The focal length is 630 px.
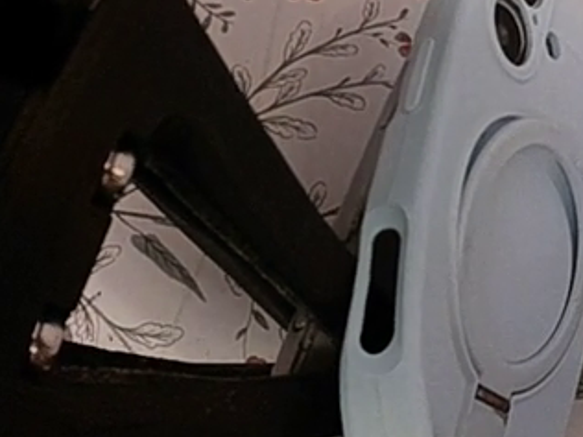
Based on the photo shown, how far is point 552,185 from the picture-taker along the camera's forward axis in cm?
12.3

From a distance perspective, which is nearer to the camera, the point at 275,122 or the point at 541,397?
the point at 541,397

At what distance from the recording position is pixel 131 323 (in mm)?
170

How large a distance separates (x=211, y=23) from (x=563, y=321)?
0.151 metres

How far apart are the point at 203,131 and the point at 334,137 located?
109mm

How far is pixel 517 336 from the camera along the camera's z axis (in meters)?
0.114

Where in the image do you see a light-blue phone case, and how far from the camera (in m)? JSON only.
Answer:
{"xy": [515, 205], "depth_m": 0.113}

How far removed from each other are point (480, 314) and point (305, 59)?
0.385 feet

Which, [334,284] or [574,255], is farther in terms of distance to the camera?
[574,255]

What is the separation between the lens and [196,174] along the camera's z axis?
8.1 centimetres

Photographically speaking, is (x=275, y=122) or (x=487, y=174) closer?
(x=487, y=174)

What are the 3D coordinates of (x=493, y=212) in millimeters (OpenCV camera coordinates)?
(36, -1, 108)

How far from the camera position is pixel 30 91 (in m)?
0.059

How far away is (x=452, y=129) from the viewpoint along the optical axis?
0.321 feet

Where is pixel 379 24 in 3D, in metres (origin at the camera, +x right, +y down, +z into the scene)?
(0.028, -0.063, 0.198)

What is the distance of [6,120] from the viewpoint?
0.058m

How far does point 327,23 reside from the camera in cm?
20.2
